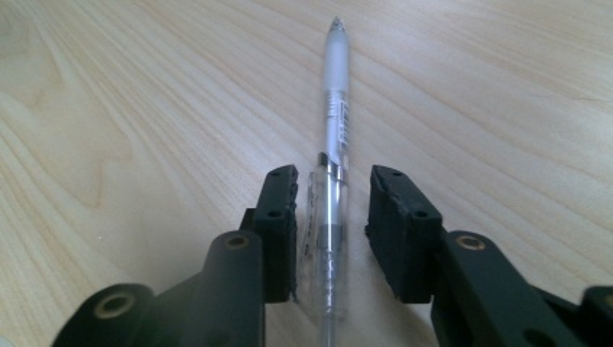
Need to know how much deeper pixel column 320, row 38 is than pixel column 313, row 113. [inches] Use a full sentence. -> The extra depth of pixel column 320, row 38 over pixel column 313, row 113 is 1.0 inches.
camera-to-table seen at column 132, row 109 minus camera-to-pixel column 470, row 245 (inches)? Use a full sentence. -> Relative to the camera, the table seen at column 132, row 109 is deeper than pixel column 470, row 245 by 3.4 inches.
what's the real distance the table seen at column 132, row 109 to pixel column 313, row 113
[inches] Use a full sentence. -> The table seen at column 132, row 109 and pixel column 313, row 113 sit about 3.6 inches from each other.
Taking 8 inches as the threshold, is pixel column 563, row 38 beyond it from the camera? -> no
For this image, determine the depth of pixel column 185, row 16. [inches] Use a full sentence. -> Pixel column 185, row 16 has a depth from the camera of 7.5 inches.
